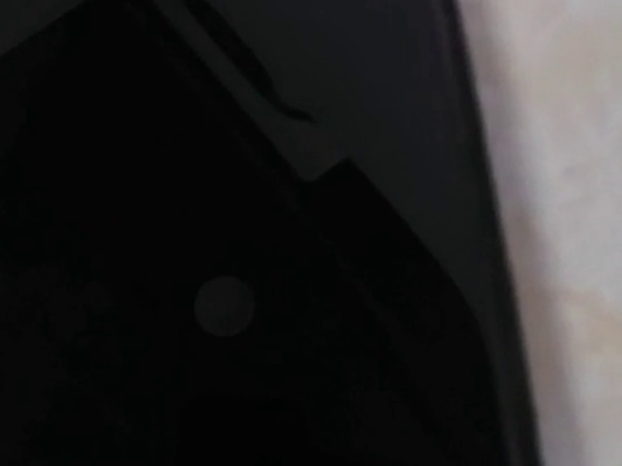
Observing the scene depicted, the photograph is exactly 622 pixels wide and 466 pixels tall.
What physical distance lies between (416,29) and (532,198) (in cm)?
3.1

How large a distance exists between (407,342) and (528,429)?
20 millimetres

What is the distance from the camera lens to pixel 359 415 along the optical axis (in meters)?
0.110

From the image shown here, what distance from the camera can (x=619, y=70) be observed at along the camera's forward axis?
0.138 metres

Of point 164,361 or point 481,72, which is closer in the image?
point 164,361

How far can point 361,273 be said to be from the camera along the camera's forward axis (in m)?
0.115

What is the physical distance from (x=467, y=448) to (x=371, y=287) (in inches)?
0.95

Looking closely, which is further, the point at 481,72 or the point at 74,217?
the point at 481,72

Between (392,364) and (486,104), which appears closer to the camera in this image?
(392,364)

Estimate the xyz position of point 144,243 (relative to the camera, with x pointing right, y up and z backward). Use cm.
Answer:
(-2.2, -0.1, -11.3)

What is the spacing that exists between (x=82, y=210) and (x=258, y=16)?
38 millimetres

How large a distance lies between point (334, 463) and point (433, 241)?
32mm

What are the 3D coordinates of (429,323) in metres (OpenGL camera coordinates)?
(0.016, -0.012, -0.114)

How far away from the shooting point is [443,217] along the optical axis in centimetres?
11.9

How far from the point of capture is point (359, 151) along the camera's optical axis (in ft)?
0.391

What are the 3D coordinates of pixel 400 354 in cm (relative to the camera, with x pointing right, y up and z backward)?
(1.2, -1.6, -11.3)

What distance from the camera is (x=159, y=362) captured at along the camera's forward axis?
0.109m

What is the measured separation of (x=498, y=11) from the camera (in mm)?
139

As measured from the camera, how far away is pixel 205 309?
0.112 m

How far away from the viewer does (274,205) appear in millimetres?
116

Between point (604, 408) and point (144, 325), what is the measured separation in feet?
0.217
